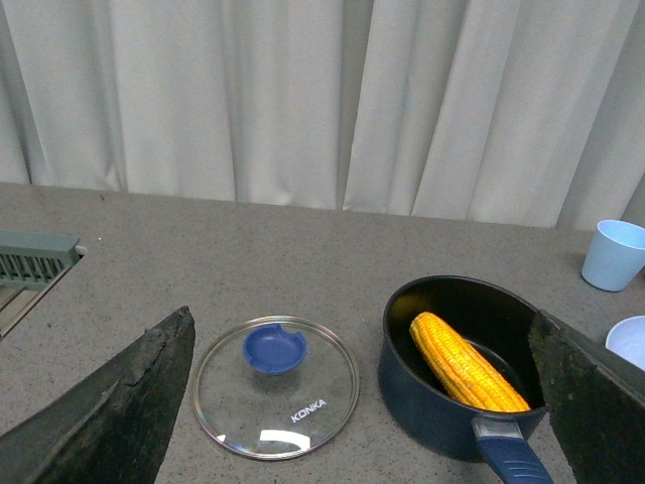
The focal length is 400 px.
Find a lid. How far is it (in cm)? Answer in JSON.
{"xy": [276, 382], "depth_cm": 41.0}
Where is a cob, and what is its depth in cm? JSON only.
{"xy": [471, 380], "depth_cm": 35.8}
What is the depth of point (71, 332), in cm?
45.5
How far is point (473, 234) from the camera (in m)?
0.695
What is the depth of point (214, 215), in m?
0.687
